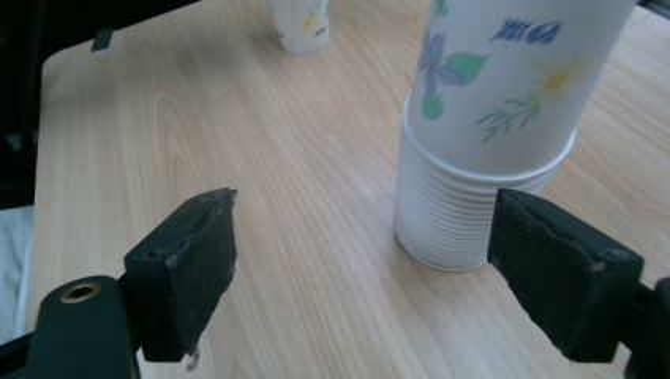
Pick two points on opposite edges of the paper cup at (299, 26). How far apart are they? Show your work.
True span ≈ 5.2 cm
Edges: (275, 26), (327, 26)
Span in the image = 327 - 275 = 52 px
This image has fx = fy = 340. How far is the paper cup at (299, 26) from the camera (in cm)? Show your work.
Distance from the camera = focal length × true span / span in the image = 340 × 5.2 / 52 = 34.0 cm
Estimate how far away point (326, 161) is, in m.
0.281
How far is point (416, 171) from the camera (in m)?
0.159
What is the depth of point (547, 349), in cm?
18.9
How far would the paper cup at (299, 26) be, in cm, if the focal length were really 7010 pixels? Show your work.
Distance from the camera = focal length × true span / span in the image = 7010 × 5.2 / 52 = 701.0 cm
